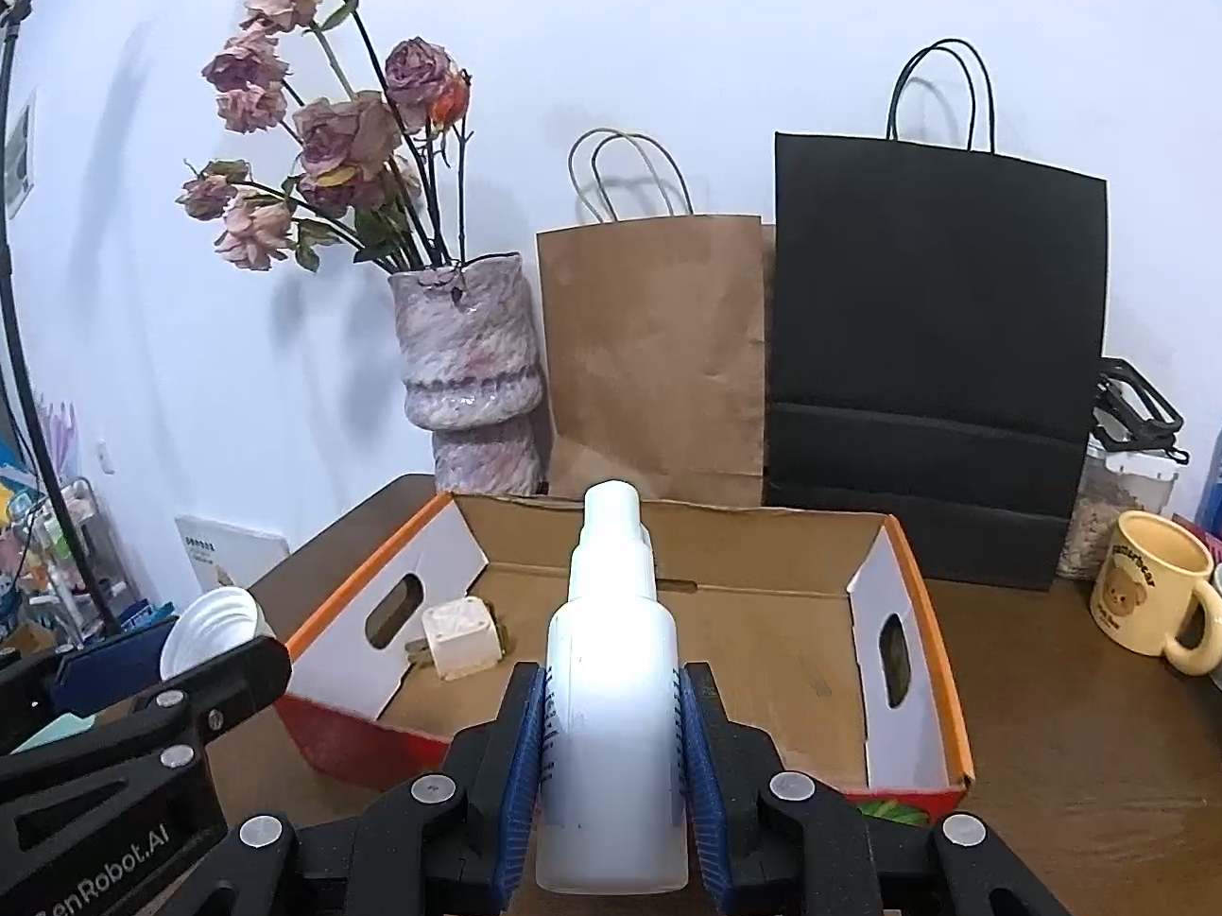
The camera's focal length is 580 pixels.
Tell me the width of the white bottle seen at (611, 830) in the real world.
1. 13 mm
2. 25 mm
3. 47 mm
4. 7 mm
2.
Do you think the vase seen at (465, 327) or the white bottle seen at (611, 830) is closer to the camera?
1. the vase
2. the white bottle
2.
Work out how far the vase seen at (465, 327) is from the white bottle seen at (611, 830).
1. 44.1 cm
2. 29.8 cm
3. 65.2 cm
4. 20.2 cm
1.
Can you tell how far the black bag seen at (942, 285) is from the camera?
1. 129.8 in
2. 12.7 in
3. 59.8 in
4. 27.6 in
2.
